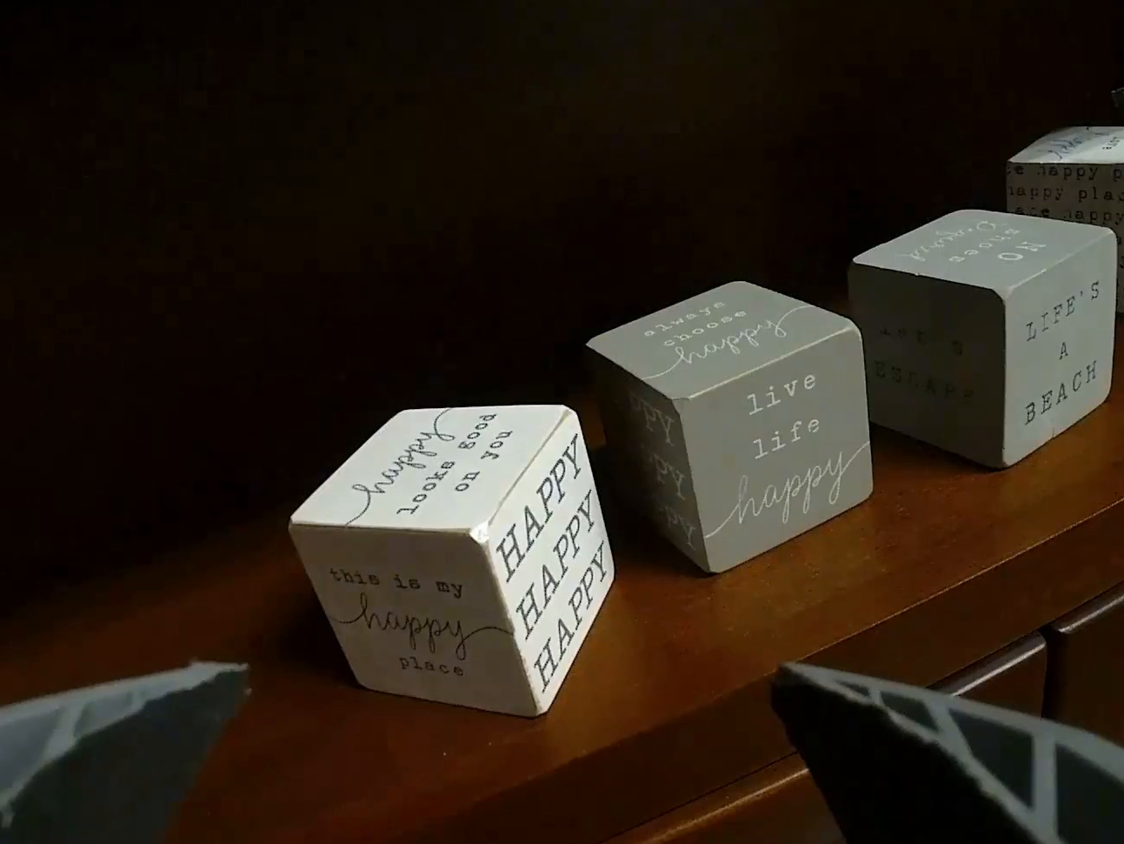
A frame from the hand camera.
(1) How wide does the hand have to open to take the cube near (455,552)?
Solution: about 0.111 meters
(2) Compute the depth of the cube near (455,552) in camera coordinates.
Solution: about 0.251 meters
